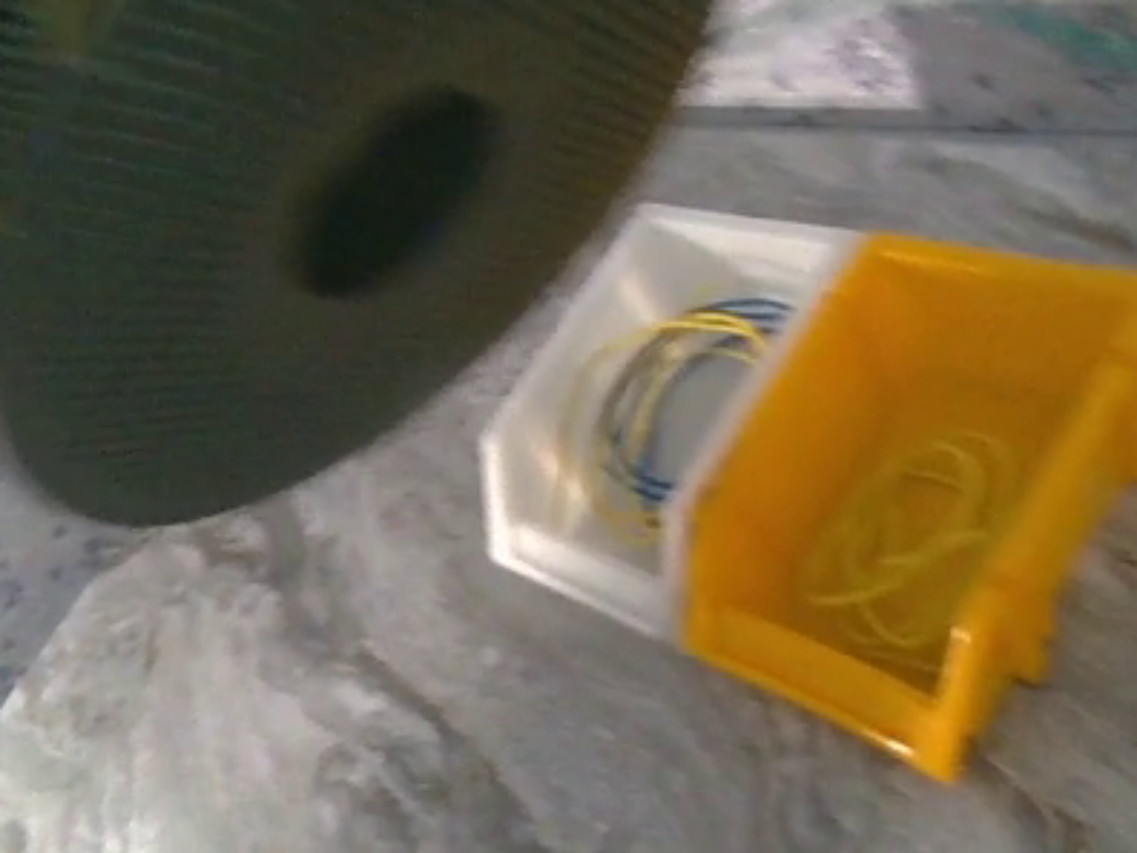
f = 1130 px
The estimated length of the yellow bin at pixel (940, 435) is 182 mm.
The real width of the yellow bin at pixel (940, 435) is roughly 127 mm.
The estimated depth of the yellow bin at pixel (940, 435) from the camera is 469 mm.
